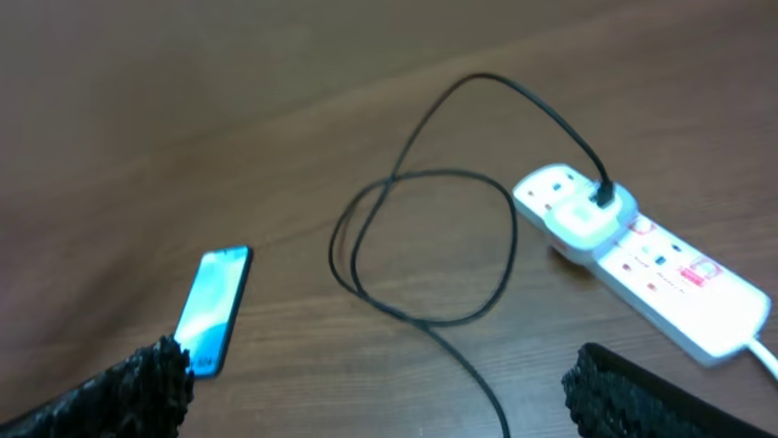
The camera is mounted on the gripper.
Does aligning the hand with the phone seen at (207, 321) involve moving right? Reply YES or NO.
NO
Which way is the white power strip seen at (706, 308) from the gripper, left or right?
right
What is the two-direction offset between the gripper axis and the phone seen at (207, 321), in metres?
0.203 metres to the left, 0.219 metres down
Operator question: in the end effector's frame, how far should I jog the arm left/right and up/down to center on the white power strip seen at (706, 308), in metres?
0.227 metres to the right, 0.102 metres down
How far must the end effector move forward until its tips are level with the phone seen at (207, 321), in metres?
0.281 metres
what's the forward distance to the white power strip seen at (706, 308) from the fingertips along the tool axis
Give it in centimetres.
15.5 centimetres
